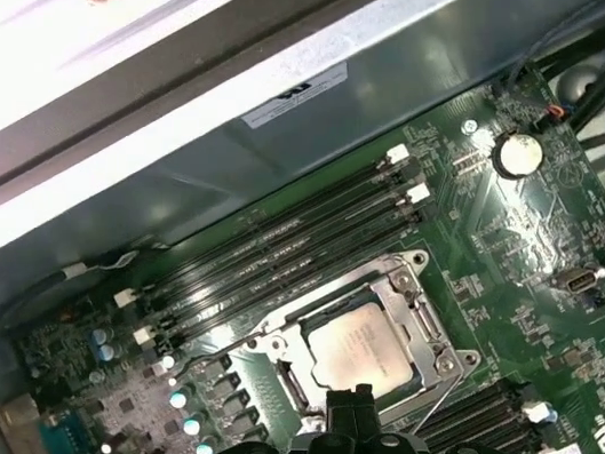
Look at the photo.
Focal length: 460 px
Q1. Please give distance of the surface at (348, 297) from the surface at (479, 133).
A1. approximately 104 millimeters

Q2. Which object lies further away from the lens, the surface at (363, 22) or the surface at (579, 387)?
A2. the surface at (579, 387)

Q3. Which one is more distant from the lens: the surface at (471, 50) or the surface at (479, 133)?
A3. the surface at (479, 133)

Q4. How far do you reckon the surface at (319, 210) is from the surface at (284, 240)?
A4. approximately 23 millimeters

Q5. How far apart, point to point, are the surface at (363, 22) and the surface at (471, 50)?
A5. approximately 103 millimeters

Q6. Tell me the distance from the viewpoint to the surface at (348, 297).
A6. approximately 221 millimeters

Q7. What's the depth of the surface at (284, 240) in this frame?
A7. approximately 228 millimeters

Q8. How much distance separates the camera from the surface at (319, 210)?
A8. approximately 226 millimeters

